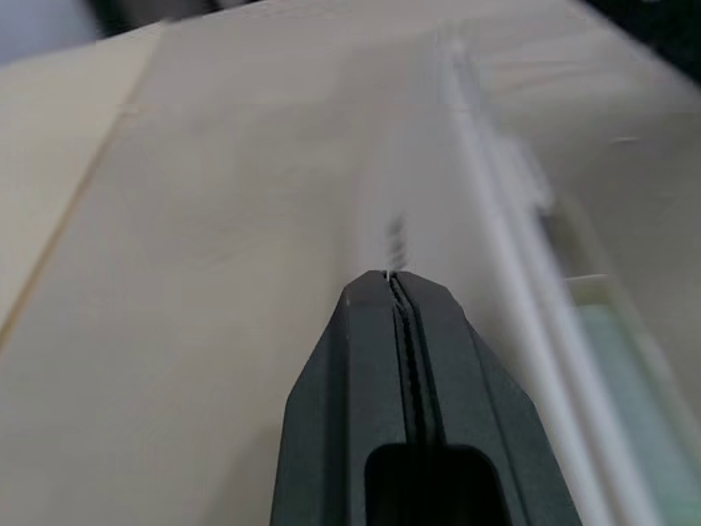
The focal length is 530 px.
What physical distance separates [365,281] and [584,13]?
16.11 inches

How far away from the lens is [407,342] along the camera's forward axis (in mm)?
72

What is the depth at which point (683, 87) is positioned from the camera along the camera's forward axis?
0.296m

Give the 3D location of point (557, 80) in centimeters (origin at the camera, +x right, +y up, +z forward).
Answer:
(13.0, 11.5, 32.7)

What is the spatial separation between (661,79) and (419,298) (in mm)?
309

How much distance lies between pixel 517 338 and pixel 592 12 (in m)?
0.397

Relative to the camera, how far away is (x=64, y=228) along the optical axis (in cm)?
31.9

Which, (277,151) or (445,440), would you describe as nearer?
(445,440)

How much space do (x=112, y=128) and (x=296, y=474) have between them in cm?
42.6

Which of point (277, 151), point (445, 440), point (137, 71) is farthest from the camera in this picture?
point (137, 71)

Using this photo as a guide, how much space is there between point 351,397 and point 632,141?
0.258 m

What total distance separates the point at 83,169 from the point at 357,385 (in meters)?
0.372

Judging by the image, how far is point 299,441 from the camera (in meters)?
0.061

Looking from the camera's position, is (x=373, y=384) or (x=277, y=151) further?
(x=277, y=151)

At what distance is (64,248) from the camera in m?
0.303

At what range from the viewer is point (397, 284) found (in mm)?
85

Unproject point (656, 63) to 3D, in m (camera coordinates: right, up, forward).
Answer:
(0.190, 0.125, 0.322)

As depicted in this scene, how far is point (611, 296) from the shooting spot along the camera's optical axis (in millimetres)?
183

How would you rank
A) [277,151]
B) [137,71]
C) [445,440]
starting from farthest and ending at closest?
[137,71] → [277,151] → [445,440]

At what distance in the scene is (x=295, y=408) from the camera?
65mm

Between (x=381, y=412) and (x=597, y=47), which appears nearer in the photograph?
(x=381, y=412)

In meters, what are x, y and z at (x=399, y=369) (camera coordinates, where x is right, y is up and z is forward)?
(0.006, -0.014, 0.067)

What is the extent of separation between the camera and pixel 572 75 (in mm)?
328
